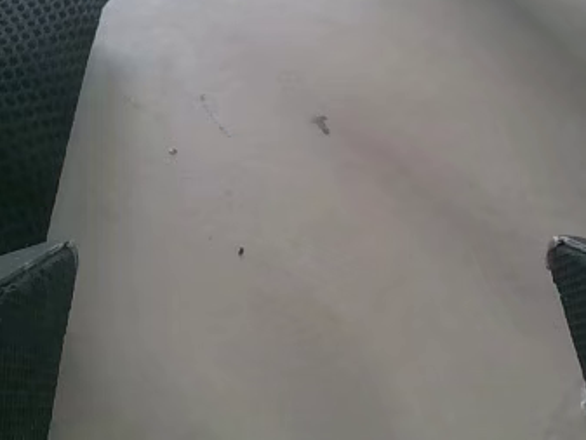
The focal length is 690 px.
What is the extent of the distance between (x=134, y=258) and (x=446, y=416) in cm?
7.5

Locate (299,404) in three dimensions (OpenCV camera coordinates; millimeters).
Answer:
(1, 38, 141)

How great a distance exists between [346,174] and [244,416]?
3.16 inches

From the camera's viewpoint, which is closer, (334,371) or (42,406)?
(42,406)

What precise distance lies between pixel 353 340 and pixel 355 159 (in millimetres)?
61

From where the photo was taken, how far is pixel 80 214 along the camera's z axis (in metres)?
0.153

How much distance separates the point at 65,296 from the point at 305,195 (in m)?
0.096

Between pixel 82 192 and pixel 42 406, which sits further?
pixel 82 192

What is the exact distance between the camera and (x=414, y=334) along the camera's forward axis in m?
0.162

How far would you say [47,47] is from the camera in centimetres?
15.9

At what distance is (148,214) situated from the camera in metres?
0.161

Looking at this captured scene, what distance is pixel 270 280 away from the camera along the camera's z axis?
0.160 meters

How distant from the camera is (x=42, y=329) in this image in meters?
0.084

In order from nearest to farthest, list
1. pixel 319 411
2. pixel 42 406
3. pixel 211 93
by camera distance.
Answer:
pixel 42 406, pixel 319 411, pixel 211 93

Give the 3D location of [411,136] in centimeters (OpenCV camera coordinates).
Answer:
(3.6, -2.5, 21.2)

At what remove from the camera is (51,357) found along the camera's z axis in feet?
0.284

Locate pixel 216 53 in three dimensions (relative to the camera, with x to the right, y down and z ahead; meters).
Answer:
(-0.024, -0.052, 0.210)

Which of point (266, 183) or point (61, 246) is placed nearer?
point (61, 246)

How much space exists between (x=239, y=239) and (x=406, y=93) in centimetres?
9.1

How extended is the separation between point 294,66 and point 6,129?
0.341 ft

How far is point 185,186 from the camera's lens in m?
0.171

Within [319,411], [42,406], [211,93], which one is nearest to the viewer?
[42,406]

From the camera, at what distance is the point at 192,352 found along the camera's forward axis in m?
0.141
